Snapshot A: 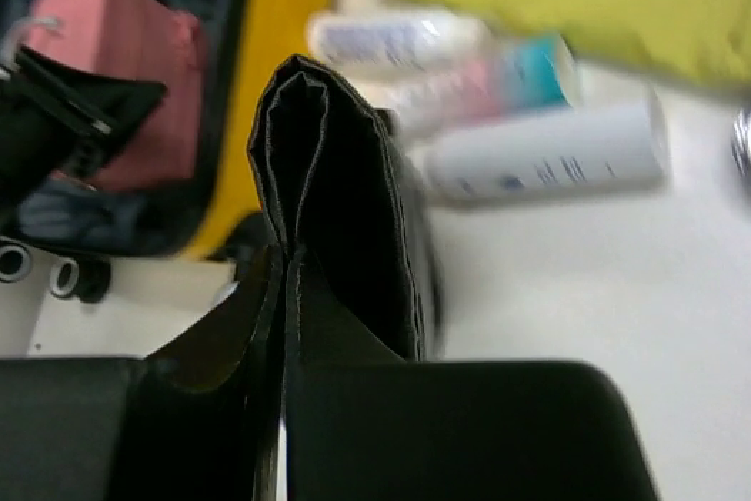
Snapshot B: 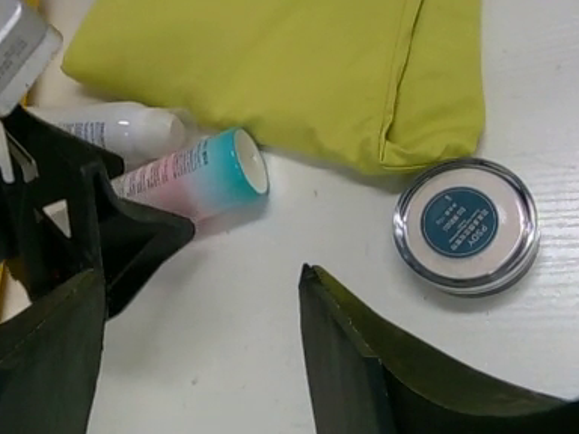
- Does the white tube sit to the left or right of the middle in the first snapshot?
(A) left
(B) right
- B
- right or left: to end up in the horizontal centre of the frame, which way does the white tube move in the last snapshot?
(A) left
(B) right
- B
